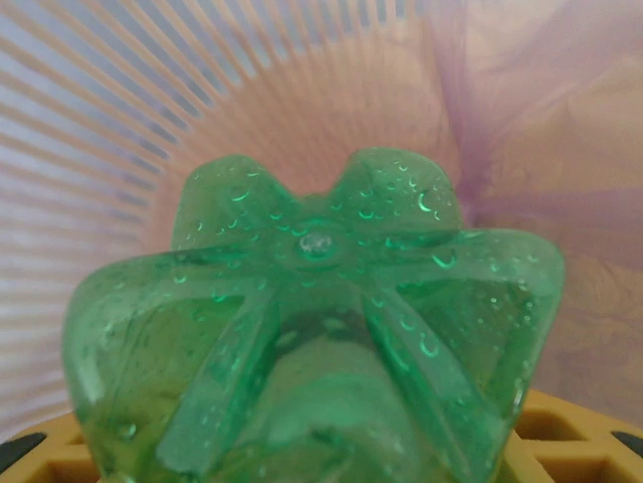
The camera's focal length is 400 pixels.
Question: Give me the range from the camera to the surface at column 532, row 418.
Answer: 7.1 cm

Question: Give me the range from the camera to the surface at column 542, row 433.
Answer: 7.1 cm

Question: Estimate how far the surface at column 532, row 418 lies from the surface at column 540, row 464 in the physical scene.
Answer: 1.9 cm

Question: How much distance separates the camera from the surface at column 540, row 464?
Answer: 5.4 cm

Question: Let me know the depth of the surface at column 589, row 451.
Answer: 5.8 cm

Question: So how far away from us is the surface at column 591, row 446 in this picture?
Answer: 5.8 cm

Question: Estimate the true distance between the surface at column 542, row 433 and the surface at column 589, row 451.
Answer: 1.4 cm

